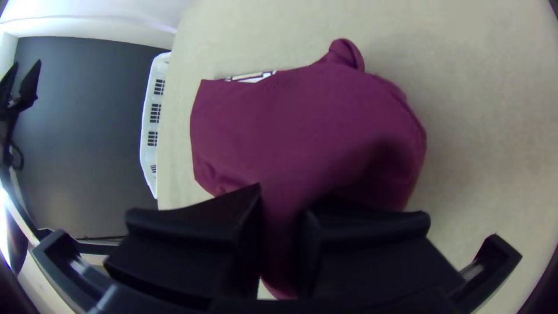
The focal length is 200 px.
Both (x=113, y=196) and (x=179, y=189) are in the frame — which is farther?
(x=113, y=196)

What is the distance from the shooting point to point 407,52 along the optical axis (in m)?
0.118

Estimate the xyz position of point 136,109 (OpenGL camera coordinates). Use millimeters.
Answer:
(-1060, 181, -1202)

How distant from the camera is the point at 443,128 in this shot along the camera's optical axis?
0.101 metres

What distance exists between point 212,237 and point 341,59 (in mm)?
145

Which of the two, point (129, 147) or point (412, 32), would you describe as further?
point (129, 147)

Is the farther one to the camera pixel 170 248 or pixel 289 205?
pixel 289 205

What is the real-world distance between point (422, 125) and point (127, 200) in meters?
1.881

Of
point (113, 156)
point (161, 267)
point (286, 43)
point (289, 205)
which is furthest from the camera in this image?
point (113, 156)

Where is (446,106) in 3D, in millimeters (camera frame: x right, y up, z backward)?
(114, 18, -100)

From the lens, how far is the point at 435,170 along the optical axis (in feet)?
0.342

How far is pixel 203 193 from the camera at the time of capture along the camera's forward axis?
0.325m

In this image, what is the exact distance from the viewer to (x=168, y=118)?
48.2cm

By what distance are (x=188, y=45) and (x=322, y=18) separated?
0.367m

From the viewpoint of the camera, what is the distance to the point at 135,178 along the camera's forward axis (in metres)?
1.289

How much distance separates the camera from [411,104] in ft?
0.388

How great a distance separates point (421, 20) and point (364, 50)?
0.058m

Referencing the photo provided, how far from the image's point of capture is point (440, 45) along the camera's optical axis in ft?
0.323

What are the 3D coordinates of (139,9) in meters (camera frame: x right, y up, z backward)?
(-0.559, 0.495, -0.533)

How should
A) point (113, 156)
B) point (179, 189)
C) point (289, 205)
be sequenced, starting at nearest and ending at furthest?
point (289, 205), point (179, 189), point (113, 156)

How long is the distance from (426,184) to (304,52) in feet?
0.518

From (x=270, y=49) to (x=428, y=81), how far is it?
169 mm

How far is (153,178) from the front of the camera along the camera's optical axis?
76.9 centimetres
